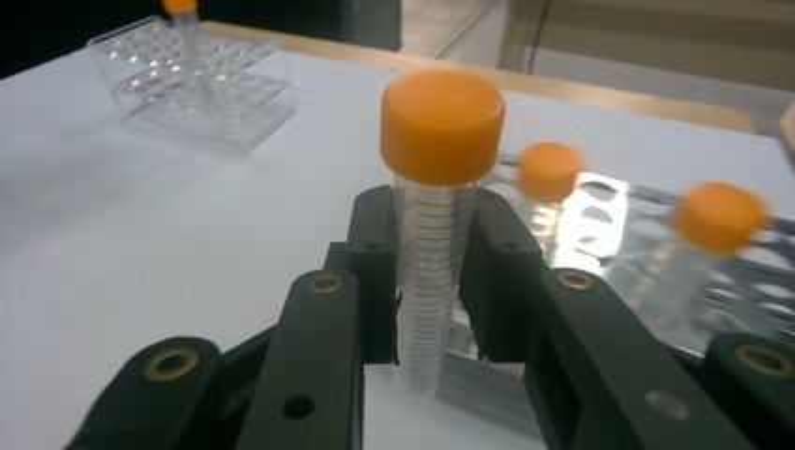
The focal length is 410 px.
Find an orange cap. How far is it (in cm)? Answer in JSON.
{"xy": [719, 214], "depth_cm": 11.4}
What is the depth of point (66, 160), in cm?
35.5
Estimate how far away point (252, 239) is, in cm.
28.7
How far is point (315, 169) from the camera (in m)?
0.348
